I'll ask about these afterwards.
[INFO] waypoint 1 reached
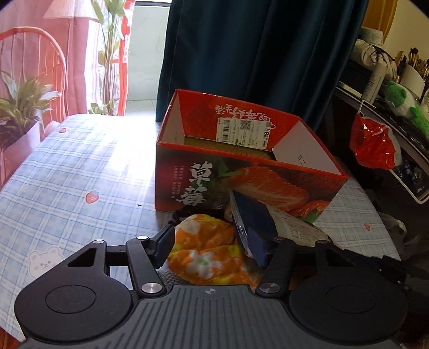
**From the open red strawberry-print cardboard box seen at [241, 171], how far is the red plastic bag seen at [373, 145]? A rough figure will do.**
39cm

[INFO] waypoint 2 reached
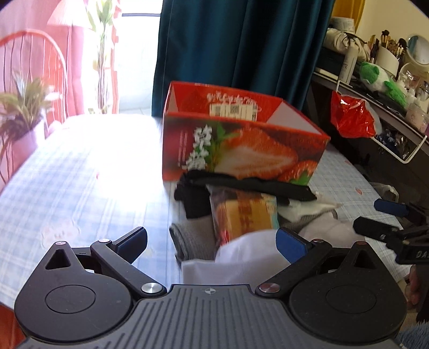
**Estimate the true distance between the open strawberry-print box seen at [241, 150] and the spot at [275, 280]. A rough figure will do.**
26cm

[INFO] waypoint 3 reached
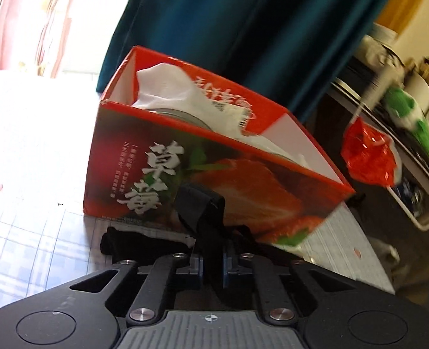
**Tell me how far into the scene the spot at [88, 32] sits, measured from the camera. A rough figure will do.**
108cm

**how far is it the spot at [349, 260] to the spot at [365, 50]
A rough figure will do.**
55cm

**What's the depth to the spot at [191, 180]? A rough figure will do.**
20cm

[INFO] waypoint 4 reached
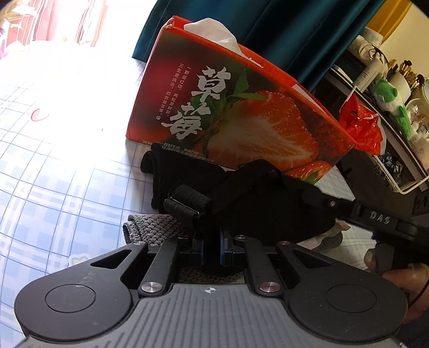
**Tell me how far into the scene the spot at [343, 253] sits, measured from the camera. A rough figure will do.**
27cm

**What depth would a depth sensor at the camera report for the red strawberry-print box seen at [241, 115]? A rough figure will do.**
19cm

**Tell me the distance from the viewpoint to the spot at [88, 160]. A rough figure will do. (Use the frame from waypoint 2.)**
34cm

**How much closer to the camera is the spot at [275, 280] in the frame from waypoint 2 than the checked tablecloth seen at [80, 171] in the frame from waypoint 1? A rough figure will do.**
27cm

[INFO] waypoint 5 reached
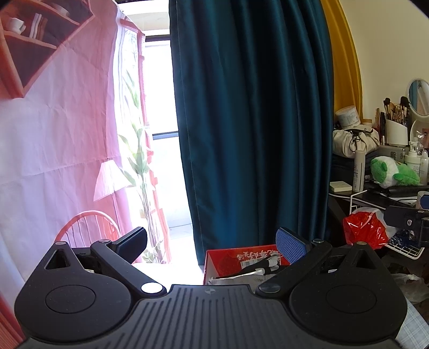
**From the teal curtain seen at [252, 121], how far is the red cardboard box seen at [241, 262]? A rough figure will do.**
47cm

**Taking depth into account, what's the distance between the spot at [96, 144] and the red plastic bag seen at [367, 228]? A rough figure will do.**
89cm

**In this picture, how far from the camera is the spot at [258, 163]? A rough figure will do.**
67cm

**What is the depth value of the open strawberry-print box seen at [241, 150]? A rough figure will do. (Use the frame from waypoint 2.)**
31cm

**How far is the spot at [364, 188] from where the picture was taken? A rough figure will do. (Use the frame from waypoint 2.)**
45cm

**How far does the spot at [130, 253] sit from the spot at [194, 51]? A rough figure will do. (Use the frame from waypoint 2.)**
52cm

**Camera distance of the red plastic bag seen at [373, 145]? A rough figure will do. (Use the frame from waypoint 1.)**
37cm

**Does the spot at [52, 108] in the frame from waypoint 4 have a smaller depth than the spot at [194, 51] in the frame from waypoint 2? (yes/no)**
Yes

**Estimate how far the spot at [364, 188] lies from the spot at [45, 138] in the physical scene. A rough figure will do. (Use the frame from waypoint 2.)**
88cm

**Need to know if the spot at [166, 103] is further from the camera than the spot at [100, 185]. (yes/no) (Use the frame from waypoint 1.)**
Yes

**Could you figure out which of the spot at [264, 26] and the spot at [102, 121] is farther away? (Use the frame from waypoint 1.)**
The spot at [102, 121]

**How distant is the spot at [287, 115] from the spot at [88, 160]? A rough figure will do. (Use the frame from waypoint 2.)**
45cm

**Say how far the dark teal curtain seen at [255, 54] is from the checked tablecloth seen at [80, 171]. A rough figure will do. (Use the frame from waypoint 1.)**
49cm

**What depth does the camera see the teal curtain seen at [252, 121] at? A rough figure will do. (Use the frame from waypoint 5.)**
65cm

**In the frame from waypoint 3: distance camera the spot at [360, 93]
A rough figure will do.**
52cm

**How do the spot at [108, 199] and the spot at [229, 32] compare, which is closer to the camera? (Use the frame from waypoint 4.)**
The spot at [108, 199]

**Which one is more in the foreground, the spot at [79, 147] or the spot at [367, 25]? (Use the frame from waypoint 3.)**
The spot at [79, 147]

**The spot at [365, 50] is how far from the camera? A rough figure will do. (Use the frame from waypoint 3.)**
49cm

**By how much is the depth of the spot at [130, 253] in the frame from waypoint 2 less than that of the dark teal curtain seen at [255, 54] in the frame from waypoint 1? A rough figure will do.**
32cm

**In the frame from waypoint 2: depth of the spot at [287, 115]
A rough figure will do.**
44cm

